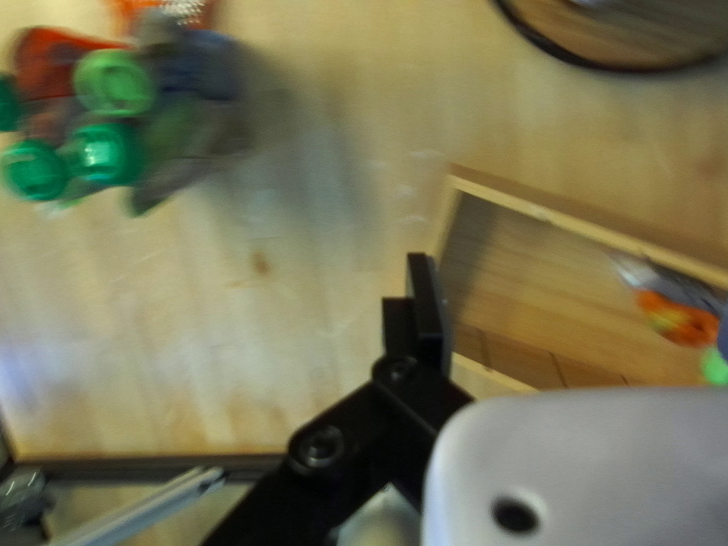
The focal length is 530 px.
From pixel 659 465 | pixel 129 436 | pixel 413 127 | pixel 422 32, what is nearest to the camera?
pixel 659 465

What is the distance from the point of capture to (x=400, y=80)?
382 millimetres

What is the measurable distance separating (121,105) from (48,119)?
0.227ft

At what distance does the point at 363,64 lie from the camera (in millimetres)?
381

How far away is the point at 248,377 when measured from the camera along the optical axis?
493mm

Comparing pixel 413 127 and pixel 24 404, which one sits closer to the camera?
pixel 413 127

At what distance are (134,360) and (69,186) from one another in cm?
26.4

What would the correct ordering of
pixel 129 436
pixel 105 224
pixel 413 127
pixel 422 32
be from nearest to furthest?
pixel 422 32 < pixel 413 127 < pixel 105 224 < pixel 129 436

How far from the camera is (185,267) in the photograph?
1.501 feet

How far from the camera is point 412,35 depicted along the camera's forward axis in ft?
1.216

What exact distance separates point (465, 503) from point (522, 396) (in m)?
0.027

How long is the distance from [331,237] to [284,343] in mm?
110

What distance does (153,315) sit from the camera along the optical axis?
1.571 ft

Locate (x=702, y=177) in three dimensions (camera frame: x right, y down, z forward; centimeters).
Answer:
(24.8, -7.0, 38.4)

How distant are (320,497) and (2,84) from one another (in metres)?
0.282

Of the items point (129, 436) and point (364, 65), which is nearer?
point (364, 65)

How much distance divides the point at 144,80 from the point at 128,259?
0.781ft

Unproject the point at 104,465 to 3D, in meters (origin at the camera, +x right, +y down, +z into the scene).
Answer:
(-0.262, 0.195, 0.542)

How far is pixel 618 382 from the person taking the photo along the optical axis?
424 millimetres

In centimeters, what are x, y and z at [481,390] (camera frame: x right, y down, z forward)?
(10.4, 10.3, 47.0)

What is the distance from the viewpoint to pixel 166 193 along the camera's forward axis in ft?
1.007

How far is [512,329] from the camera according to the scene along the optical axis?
0.434 m

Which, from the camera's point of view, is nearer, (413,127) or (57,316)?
(413,127)
